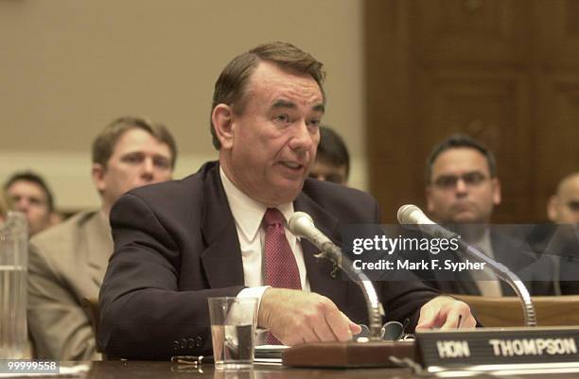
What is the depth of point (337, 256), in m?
4.278
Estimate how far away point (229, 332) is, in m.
3.913
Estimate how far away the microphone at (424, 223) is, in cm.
457.1
